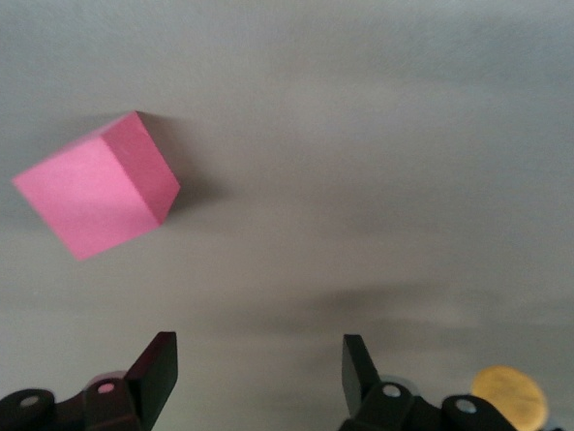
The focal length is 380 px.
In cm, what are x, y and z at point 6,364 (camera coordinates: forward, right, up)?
(34.2, -26.2, -13.9)

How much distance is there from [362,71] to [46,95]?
201 millimetres

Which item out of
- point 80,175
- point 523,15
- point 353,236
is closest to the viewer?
point 80,175

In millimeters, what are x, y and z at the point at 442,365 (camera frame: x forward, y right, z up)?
(364, 152, -147)

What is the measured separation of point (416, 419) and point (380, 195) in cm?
19.1

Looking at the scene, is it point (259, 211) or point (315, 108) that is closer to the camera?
point (315, 108)

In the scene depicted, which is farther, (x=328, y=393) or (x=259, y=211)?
(x=328, y=393)

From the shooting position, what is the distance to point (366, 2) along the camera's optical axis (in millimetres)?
220

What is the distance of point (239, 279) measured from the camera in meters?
0.31

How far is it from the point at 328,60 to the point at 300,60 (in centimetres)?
1.7

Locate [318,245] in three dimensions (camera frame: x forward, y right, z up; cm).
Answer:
(29.6, 2.5, -2.4)

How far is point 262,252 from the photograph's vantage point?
29.7 centimetres

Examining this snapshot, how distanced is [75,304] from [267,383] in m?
0.19

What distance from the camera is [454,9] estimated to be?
0.22 meters

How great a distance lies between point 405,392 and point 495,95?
0.22m

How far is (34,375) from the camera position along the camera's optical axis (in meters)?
0.35

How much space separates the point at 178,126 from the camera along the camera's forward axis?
0.25 meters

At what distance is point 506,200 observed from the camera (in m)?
0.28

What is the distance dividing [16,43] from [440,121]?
271 mm

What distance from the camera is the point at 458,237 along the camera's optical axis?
0.30 metres

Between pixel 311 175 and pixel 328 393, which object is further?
pixel 328 393

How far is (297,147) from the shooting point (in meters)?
0.26

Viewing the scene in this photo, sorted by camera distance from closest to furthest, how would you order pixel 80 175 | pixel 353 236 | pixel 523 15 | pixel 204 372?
pixel 80 175, pixel 523 15, pixel 353 236, pixel 204 372
